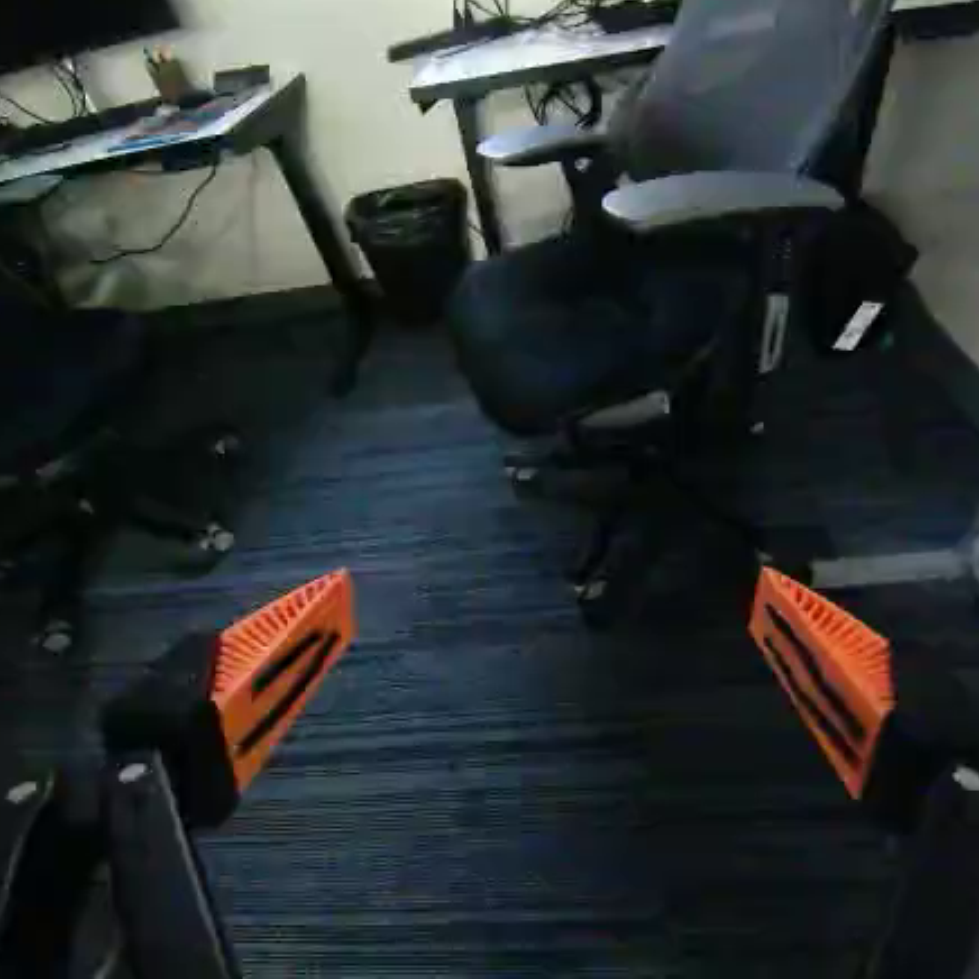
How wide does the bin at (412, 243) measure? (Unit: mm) 330
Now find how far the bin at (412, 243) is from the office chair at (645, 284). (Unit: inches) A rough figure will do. 43
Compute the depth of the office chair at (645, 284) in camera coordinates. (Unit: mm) 860
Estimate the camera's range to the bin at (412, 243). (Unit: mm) 1694
